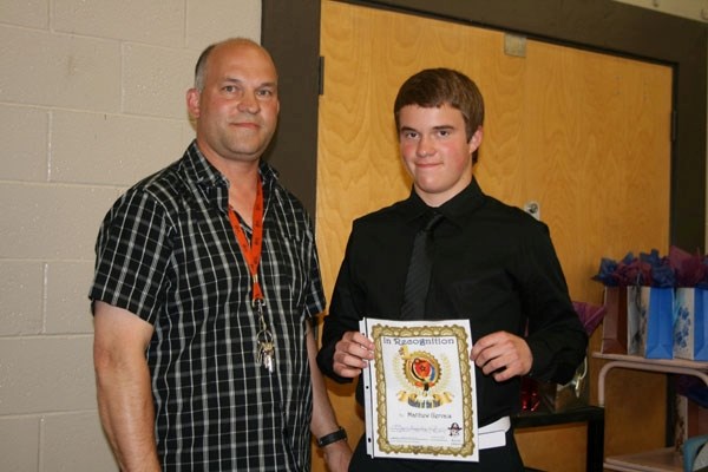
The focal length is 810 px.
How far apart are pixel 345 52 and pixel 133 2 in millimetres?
794

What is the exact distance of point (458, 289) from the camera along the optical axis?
1.85m

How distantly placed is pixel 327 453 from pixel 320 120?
123 centimetres

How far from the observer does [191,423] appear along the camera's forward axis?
1849 millimetres

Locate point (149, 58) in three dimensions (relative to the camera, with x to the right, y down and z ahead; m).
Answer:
(-0.64, -0.56, 2.55)

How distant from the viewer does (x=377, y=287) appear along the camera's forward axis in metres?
1.96

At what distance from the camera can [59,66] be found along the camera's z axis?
94.3 inches

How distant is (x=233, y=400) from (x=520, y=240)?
0.76 m

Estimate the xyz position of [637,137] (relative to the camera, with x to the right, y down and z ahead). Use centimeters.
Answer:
(133, -46, 379)

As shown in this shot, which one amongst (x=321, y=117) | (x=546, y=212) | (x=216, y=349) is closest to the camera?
(x=216, y=349)

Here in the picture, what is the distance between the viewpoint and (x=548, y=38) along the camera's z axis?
11.5ft

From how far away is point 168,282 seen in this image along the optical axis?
73.7 inches

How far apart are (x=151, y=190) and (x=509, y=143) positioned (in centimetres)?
190

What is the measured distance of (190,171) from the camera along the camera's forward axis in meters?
2.01

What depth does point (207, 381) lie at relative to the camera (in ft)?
6.08

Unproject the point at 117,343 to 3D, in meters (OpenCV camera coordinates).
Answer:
(-0.52, 0.24, 1.78)

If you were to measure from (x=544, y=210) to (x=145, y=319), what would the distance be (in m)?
2.14

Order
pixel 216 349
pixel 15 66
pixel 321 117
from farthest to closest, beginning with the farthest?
pixel 321 117 → pixel 15 66 → pixel 216 349

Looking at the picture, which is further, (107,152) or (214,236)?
(107,152)

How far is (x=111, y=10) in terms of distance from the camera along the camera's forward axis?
248cm

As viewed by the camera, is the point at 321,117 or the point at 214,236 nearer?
the point at 214,236

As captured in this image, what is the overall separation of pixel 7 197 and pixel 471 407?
4.77 ft

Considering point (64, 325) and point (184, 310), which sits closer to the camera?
point (184, 310)
